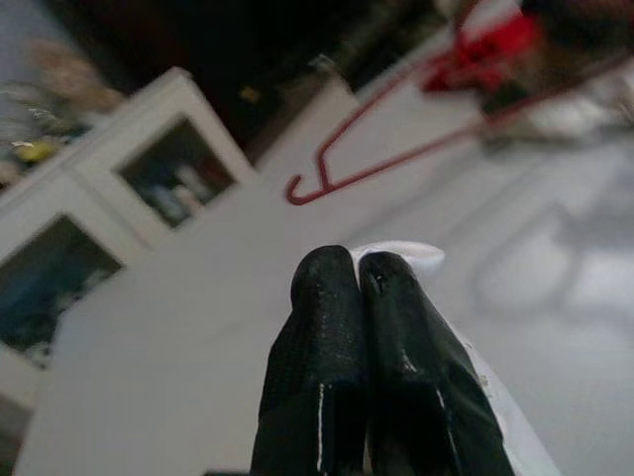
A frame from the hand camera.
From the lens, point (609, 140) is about thirty-two centimetres away.
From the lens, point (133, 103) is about ninety-four centimetres away.
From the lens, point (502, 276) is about twenty-eight centimetres away.
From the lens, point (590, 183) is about thirty centimetres away.
